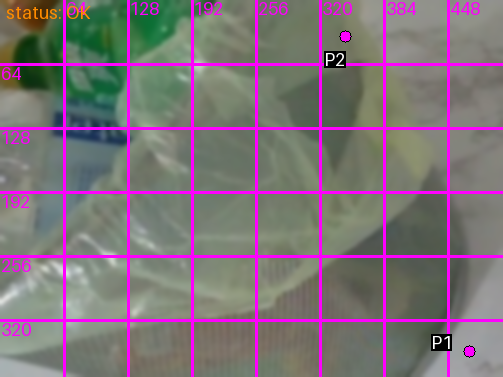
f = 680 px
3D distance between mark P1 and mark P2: 23.0 cm
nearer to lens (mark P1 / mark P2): mark P2
